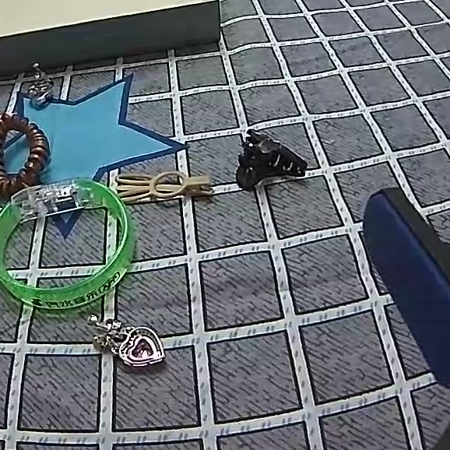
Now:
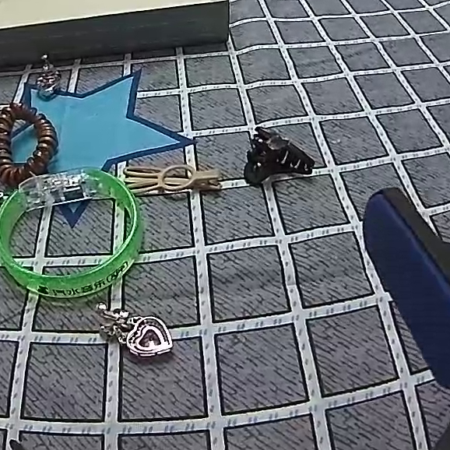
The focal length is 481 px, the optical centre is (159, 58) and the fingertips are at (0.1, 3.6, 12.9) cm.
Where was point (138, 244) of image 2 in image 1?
[130, 253]
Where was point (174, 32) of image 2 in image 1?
[165, 34]
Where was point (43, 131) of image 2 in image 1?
[36, 141]
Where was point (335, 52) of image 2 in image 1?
[328, 48]
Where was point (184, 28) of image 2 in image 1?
[176, 30]
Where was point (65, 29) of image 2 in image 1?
[57, 36]
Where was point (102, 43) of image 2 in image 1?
[94, 49]
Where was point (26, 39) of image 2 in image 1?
[18, 47]
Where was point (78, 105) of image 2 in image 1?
[70, 113]
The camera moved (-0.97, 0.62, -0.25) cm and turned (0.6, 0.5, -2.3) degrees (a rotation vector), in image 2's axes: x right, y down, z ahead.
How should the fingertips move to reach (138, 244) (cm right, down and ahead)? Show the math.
Match in image 1: (130, 253)
Lens distortion: too large to triangulate
Estimated depth ≈ 21.6 cm
Right of the camera ≈ -1.0 cm
Down from the camera ≈ 8.8 cm
Offset = (right, down, depth) - fingertips = (-1.0, 8.8, 21.6) - (0.1, 3.6, 12.9) = (-1.1, 5.2, 8.7) cm
If I closed now, would that point be between the fingertips? no
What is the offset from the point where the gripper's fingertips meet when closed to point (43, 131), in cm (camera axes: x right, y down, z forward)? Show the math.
Match in image 1: (36, 141)
Lens distortion: too large to triangulate
Estimated depth ≈ 28.7 cm
Right of the camera ≈ -7.1 cm
Down from the camera ≈ 4.5 cm
Offset = (right, down, depth) - fingertips = (-7.1, 4.5, 28.7) - (0.1, 3.6, 12.9) = (-7.2, 0.9, 15.8) cm
If I closed now, would that point be between the fingertips? no
